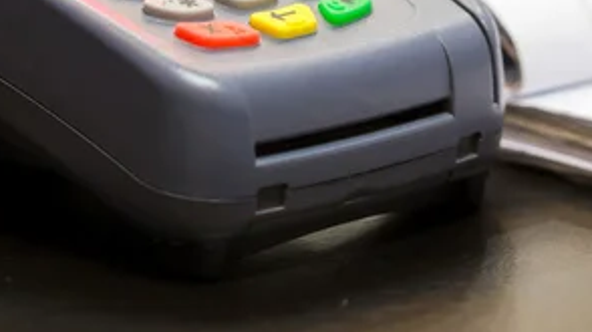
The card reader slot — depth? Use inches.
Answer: 26.2
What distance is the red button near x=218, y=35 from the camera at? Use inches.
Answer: 26.0
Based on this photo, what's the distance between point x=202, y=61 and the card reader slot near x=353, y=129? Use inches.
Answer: 1.6
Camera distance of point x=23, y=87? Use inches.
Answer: 26.6
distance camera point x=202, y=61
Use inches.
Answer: 25.8
